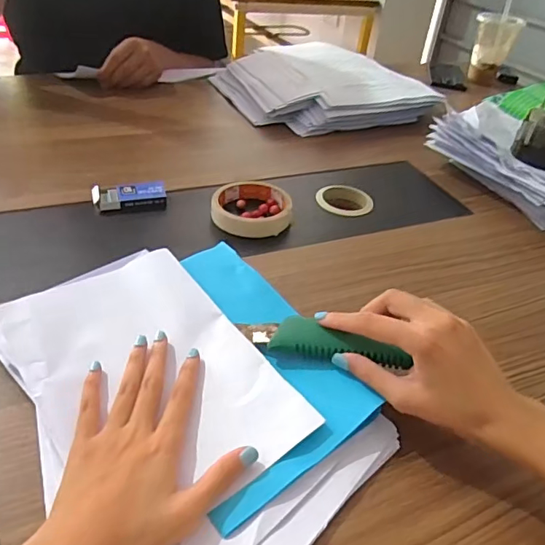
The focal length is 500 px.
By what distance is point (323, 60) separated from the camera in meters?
0.86

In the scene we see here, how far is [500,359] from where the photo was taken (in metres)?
0.44

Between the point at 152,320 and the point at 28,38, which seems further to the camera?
the point at 28,38

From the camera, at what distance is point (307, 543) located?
0.943 feet

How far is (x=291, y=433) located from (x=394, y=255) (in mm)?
284

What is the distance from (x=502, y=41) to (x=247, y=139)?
23.46 inches

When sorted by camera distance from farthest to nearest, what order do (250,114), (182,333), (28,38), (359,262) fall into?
(28,38)
(250,114)
(359,262)
(182,333)

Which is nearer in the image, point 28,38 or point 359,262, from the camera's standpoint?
point 359,262

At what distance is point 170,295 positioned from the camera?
407 millimetres

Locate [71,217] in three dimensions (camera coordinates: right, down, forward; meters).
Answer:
(-0.222, -0.061, 0.547)

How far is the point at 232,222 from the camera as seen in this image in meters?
0.53

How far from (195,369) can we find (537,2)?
1.69 metres

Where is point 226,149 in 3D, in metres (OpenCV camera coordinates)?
(-0.068, -0.180, 0.729)

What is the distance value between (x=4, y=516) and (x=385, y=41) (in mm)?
1888

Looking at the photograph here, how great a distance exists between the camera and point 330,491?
0.31 m

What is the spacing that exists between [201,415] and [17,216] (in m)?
0.33

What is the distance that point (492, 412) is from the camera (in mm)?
308

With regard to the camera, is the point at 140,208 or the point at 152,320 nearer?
the point at 152,320

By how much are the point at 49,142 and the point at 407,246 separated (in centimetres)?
47.8

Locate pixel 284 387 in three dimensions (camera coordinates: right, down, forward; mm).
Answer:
(8, 81, 350)

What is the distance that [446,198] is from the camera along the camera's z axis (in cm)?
64.8

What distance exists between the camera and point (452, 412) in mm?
313

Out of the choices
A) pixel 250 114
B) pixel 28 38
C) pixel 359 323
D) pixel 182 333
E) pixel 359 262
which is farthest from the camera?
pixel 28 38
